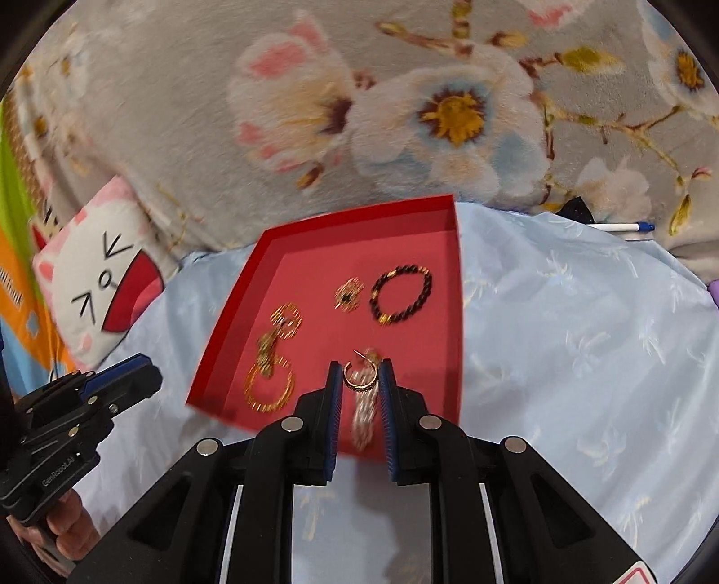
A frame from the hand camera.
> Looking at this photo, what's the depth of the shallow red tray at pixel <252, 287>?
It's 0.325 meters away.
> What's the z-distance of the small gold earring at pixel <348, 292> from the camera?
About 0.296 meters.
> Range to the silvery drop earring at pixel <363, 413>?
0.201 meters.
